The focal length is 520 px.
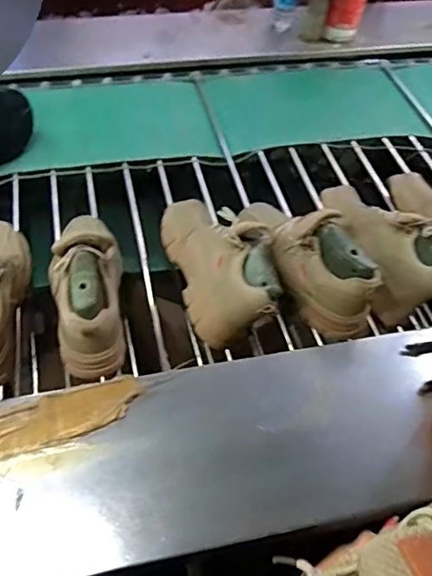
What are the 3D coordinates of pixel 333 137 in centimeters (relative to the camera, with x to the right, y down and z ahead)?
(26.4, -33.4, 122.1)

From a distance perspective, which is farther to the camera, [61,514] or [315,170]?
[315,170]

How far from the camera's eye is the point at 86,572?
21.58 inches

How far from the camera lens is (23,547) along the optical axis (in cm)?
55.7

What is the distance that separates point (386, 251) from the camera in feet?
2.845

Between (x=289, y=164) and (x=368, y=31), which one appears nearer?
(x=289, y=164)

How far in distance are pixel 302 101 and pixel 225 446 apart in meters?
0.947

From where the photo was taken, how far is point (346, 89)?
4.549 ft

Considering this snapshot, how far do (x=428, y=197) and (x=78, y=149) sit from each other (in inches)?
28.05

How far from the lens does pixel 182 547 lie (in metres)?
0.575

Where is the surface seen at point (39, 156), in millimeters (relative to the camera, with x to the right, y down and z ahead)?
(-374, -274, 1114)

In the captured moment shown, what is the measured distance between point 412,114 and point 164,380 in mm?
988

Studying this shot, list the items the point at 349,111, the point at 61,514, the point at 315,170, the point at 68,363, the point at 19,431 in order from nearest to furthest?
1. the point at 61,514
2. the point at 19,431
3. the point at 68,363
4. the point at 315,170
5. the point at 349,111

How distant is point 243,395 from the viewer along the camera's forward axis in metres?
0.707

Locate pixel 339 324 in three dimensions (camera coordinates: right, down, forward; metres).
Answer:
(0.192, 0.060, 0.816)

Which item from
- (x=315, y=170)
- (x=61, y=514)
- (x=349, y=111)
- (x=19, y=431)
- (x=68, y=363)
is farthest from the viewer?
(x=349, y=111)

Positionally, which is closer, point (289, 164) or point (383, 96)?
point (289, 164)

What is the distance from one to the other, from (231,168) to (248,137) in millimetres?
119

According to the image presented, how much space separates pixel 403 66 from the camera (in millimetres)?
1500

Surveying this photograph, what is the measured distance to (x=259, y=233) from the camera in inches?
33.43

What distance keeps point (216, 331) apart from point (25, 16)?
1420 millimetres

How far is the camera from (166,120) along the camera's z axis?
4.026 ft

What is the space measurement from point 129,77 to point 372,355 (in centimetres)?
97.0
